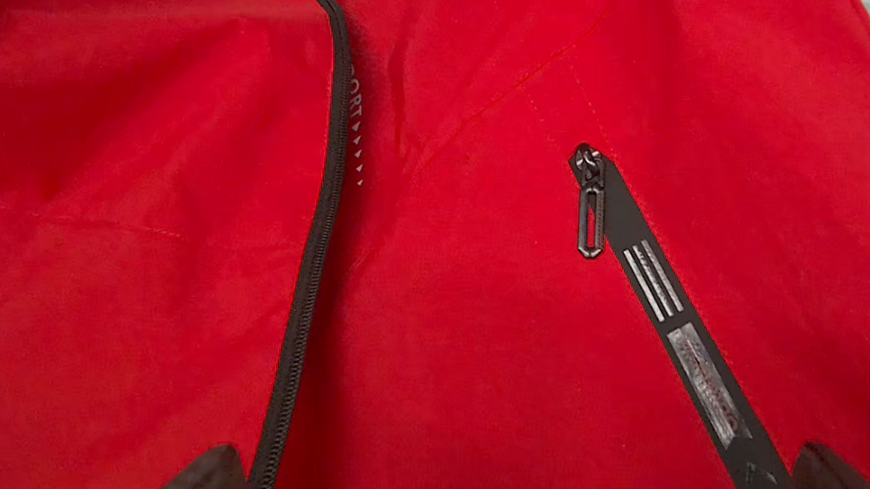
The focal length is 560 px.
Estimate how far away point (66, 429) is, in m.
0.186
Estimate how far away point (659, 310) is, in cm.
19.3
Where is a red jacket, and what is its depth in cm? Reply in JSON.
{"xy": [54, 117], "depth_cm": 21.9}
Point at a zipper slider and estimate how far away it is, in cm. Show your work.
Position in the image: (589, 161)
Edges: (588, 145), (588, 258)
Span in pixels = 258 − 145 = 113 px
True span ≈ 4.0 cm
Depth = focal length × true span / span in pixels = 560 × 4.0 / 113 = 19.8 cm
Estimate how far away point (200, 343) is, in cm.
20.7
